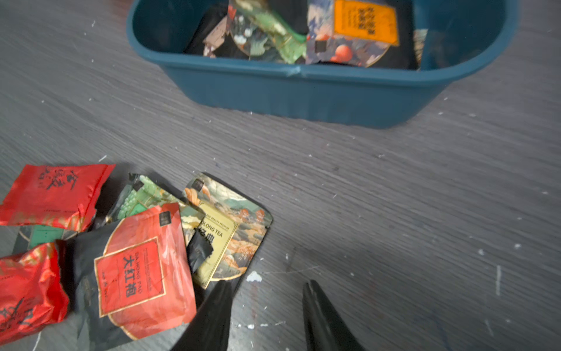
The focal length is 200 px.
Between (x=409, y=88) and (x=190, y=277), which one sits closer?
(x=409, y=88)

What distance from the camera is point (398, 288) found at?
0.408ft

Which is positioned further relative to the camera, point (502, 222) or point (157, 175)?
point (157, 175)

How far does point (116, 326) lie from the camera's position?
4.93 inches

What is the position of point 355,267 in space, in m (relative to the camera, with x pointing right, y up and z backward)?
(0.056, -0.057, -0.131)

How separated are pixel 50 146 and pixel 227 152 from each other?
19.5cm

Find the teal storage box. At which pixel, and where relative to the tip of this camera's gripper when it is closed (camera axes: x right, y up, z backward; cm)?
(303,91), offset (2.0, 10.5, -3.8)

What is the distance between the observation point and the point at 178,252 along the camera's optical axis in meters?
0.134

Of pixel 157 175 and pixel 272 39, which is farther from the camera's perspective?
pixel 157 175

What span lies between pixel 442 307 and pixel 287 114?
16.0 centimetres

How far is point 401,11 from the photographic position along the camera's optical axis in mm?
148

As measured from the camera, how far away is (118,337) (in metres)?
0.125

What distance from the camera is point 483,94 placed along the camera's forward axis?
0.153m

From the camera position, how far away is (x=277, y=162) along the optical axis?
0.162 meters

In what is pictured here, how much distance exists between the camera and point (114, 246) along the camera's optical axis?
0.139 m

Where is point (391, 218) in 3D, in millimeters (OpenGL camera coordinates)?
(83, -27, -137)

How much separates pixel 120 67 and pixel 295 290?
28.2 cm

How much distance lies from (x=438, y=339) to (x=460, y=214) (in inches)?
2.88
